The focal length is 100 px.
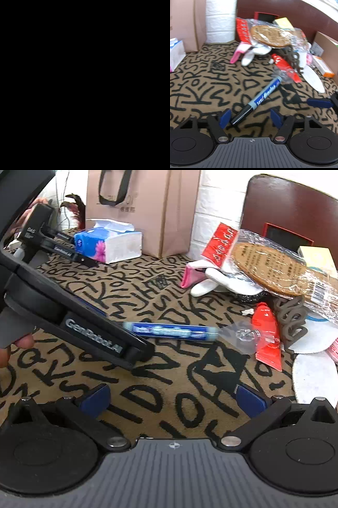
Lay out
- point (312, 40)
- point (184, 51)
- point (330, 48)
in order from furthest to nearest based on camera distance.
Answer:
point (312, 40) > point (330, 48) > point (184, 51)

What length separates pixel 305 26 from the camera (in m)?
0.34

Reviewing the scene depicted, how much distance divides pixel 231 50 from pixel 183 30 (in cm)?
18.0

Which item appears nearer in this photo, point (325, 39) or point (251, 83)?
point (251, 83)

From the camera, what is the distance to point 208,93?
0.17 metres

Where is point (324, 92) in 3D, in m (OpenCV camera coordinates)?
(0.204, 0.022, 0.222)

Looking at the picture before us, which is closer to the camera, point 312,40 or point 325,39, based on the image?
point 325,39

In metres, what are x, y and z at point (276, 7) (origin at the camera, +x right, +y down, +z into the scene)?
(0.090, -0.299, 0.281)

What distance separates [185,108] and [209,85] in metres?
0.07

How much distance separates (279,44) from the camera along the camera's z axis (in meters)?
0.27

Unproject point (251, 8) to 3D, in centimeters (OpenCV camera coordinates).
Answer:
(-0.8, -28.2, 28.1)

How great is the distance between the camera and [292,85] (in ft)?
0.72

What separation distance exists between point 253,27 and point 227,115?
0.24 m

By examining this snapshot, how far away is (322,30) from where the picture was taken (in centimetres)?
34.7

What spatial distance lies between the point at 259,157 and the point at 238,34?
9.56 inches

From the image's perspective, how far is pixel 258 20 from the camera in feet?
0.84

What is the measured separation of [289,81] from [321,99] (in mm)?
95

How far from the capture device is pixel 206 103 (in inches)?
6.18

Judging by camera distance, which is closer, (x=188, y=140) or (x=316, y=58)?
(x=188, y=140)

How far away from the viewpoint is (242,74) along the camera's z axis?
0.22 m

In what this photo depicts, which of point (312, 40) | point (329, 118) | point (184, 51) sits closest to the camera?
point (329, 118)

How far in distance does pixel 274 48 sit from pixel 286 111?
0.20 meters

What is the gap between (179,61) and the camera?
0.22 metres
